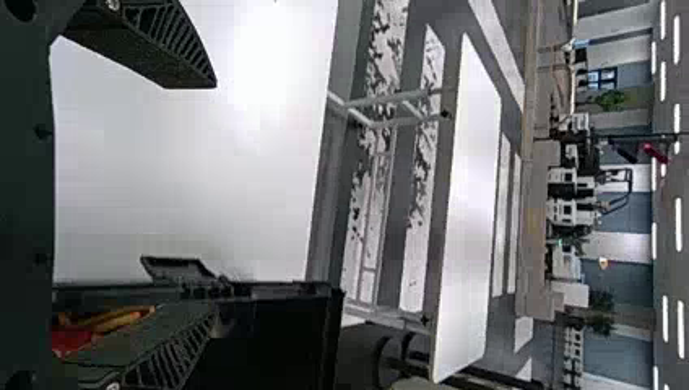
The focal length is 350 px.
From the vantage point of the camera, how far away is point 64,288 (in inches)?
8.69

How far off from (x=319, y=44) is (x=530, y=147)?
20.330 feet

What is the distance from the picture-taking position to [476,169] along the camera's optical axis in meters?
1.391

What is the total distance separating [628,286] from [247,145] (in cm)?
1299.2

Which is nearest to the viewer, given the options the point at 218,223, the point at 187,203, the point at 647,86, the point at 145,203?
the point at 145,203

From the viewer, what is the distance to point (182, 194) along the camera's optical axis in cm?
41.9

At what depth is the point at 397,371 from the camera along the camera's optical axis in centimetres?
240.6

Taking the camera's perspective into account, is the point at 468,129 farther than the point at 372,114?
No

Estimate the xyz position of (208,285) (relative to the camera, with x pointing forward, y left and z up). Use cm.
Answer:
(31.4, 12.6, -8.2)

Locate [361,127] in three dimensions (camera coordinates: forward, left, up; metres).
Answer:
(2.054, -0.067, 0.383)

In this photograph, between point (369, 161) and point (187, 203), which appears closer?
point (187, 203)

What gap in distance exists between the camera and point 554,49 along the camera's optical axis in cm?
644.5

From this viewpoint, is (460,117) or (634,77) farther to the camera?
(634,77)

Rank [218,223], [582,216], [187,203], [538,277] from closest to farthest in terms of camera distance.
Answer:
[187,203] < [218,223] < [538,277] < [582,216]

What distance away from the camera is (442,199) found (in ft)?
10.131

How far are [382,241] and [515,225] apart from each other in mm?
4558

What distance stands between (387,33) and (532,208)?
5078 millimetres

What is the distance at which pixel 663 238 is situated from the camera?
881.3cm

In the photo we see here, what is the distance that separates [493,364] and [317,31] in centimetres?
505.1

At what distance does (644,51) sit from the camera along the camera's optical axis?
31.588 ft

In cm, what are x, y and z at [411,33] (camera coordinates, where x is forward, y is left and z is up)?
(254.2, -44.7, 115.9)

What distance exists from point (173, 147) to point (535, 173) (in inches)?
264.67

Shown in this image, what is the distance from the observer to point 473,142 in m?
1.350
